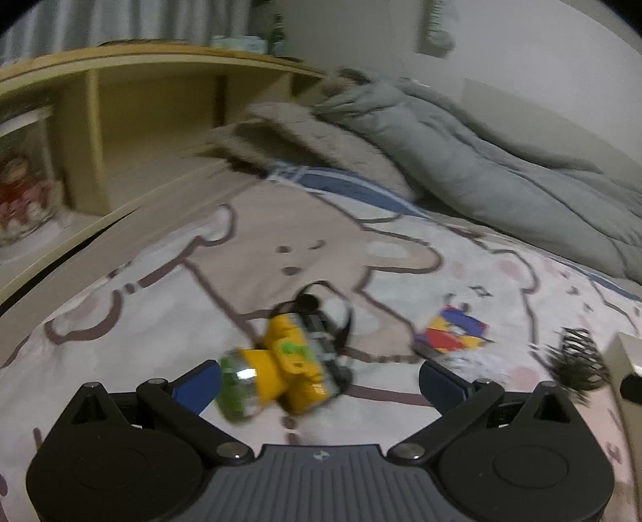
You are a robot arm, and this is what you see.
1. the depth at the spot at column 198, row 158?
65.5 centimetres, roughly.
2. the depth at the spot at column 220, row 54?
46.6 centimetres, roughly.
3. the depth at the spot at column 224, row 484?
4.9 centimetres, roughly.
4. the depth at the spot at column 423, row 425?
21.3 centimetres, roughly.
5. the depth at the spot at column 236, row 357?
18.8 centimetres, roughly.
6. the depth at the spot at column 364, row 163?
56.6 centimetres, roughly.
